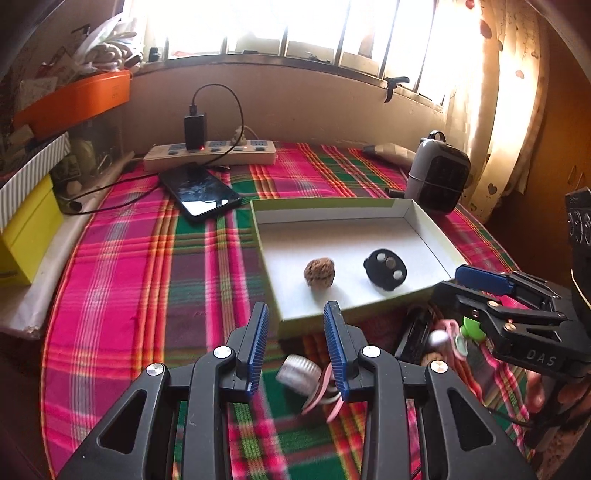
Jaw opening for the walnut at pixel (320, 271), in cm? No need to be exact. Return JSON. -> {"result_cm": 3}
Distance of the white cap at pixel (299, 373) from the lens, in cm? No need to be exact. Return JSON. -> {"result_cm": 13}
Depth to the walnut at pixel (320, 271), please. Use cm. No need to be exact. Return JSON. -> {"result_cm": 19}
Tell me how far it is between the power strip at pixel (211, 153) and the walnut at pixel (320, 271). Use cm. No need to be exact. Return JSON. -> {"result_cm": 30}
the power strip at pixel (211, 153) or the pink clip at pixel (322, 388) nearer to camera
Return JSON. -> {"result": "pink clip"}
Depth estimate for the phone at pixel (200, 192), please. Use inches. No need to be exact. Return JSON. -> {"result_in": 11}
